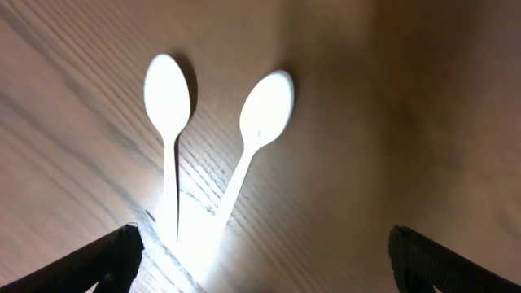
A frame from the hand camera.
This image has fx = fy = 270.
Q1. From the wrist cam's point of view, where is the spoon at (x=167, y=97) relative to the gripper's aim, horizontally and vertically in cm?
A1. left 7.8 cm, up 1.3 cm

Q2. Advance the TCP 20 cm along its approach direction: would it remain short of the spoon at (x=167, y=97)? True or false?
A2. false

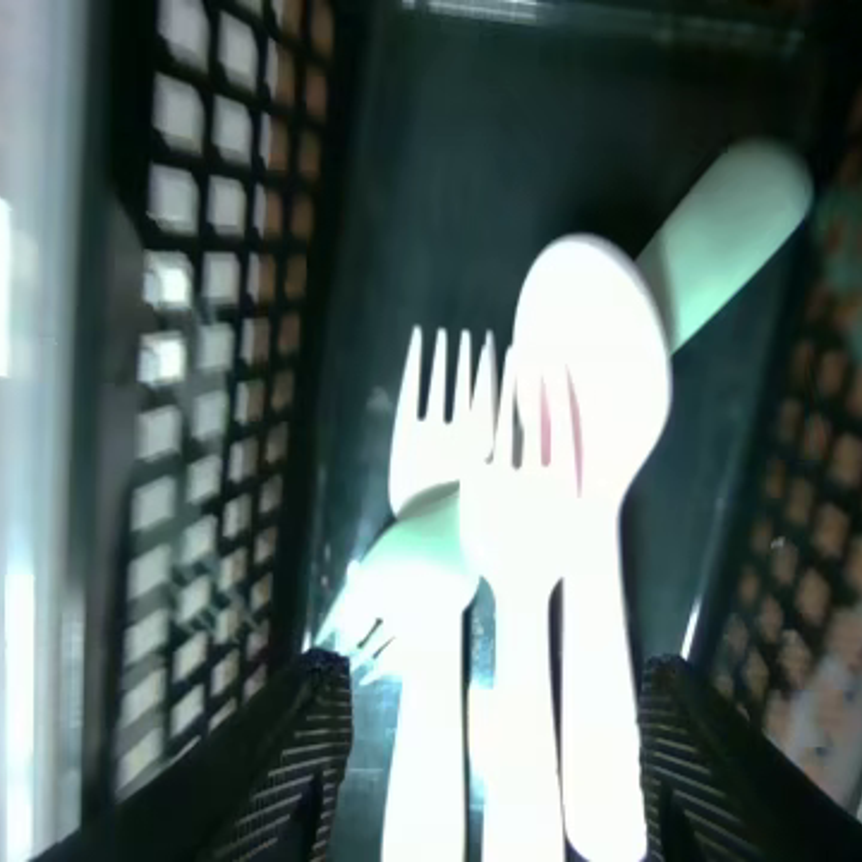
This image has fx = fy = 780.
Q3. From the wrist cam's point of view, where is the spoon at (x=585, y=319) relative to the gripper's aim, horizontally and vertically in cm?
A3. right 1.8 cm, up 2.7 cm

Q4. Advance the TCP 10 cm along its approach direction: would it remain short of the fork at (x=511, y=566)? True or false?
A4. false

